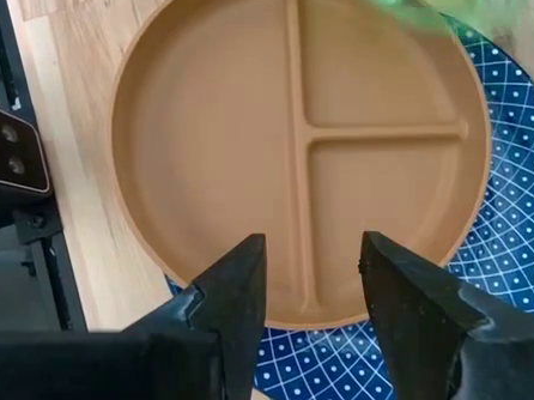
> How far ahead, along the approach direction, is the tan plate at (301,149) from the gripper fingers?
8.7cm
